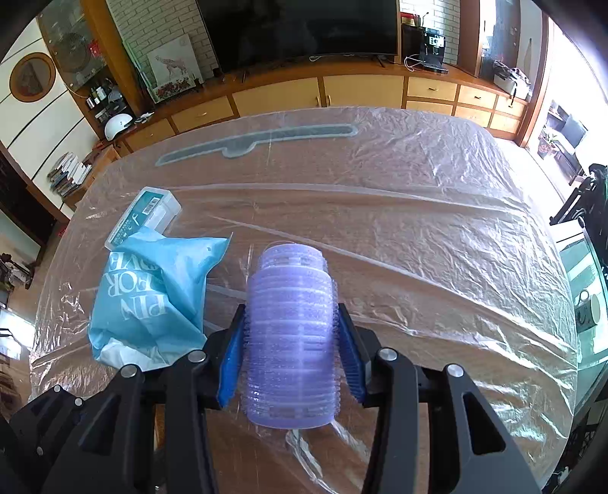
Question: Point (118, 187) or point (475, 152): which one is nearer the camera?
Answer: point (475, 152)

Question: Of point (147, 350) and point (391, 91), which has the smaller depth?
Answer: point (147, 350)

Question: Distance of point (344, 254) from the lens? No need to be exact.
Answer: 161 millimeters

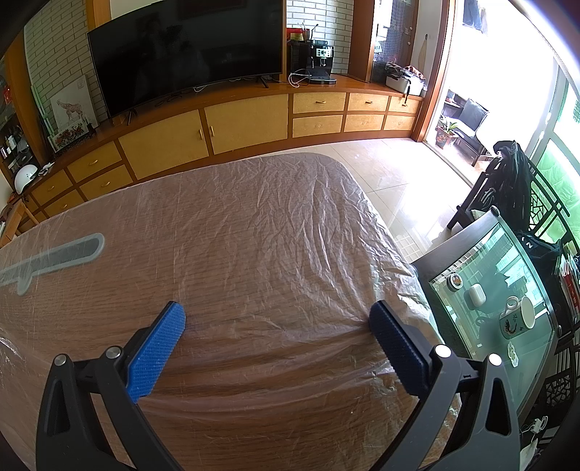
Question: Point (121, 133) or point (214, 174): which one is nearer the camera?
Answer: point (214, 174)

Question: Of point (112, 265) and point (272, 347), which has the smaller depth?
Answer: point (272, 347)

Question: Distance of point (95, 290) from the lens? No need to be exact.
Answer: 124 millimeters

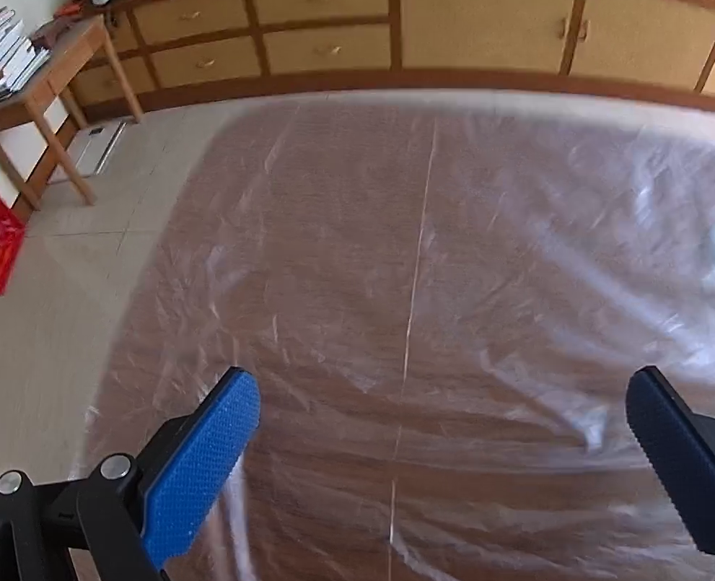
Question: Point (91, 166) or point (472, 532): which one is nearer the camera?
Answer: point (472, 532)

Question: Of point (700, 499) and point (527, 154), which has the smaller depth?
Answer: point (700, 499)

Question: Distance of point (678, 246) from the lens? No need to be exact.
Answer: 129 millimeters

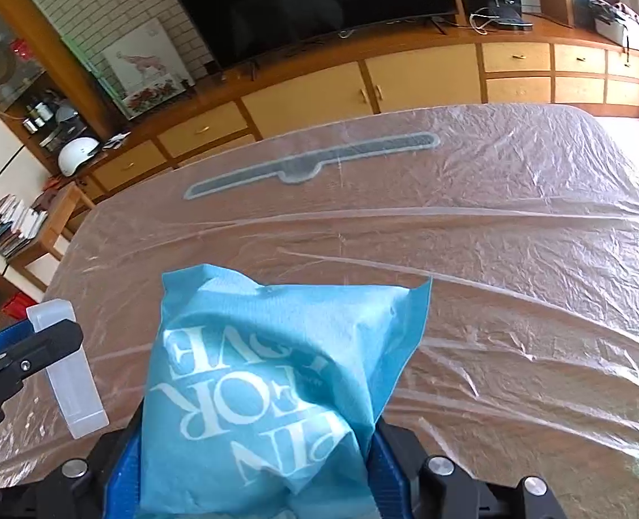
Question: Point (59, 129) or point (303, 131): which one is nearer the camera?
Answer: point (303, 131)

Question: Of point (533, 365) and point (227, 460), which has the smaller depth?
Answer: point (227, 460)

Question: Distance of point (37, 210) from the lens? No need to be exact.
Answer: 1439 millimeters

